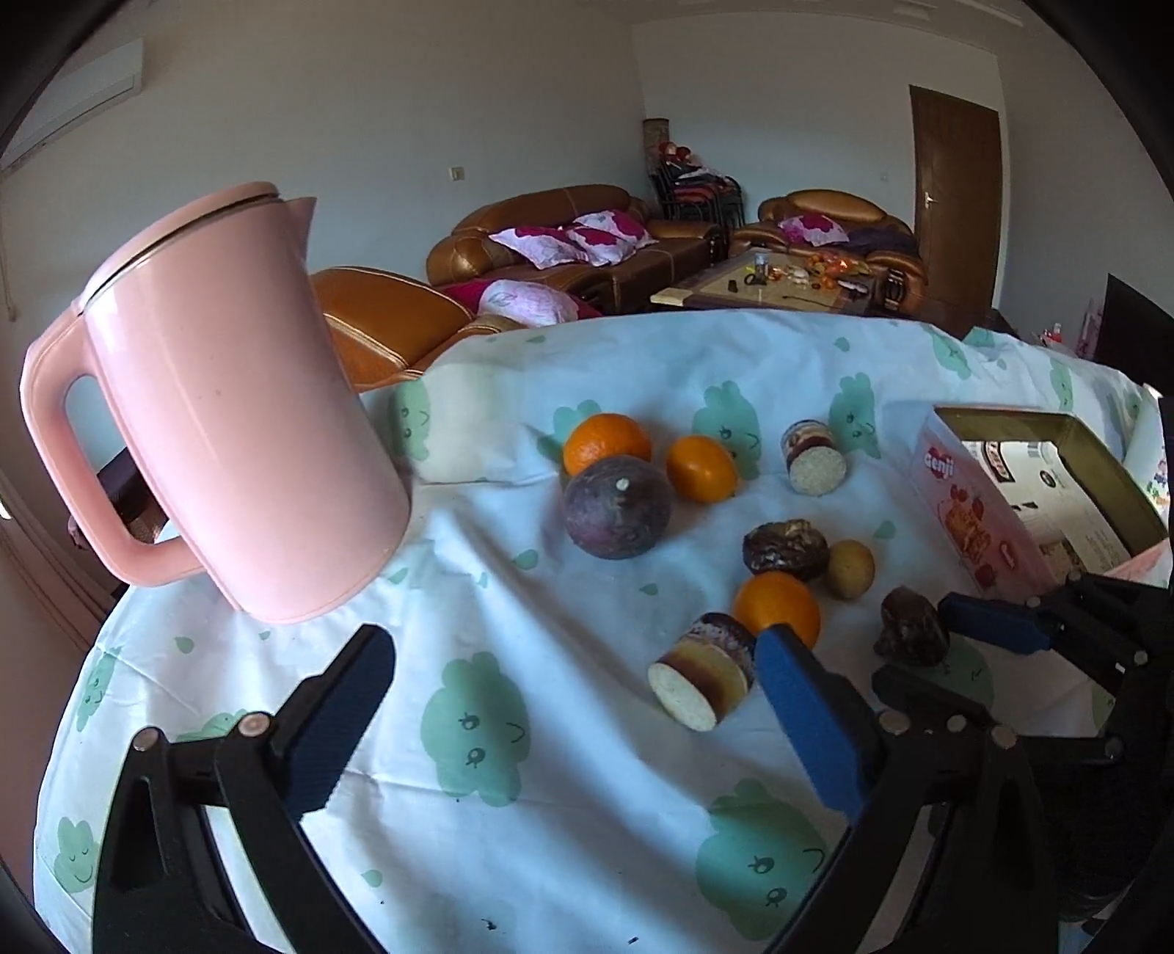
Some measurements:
Tell me the distance from the viewpoint to the purple fruit seen at <617, 508>. I need it in inches. 7.5 inches
Distance of the pink kettle from the lens? I need it in inches. 7.2 inches
For my lab report, what is the width of the purple fruit seen at <617, 508>? I need it in inches. 1.9 inches
camera to the brown ball seen at <850, 564> distance pls
I need it in inches. 6.7 inches
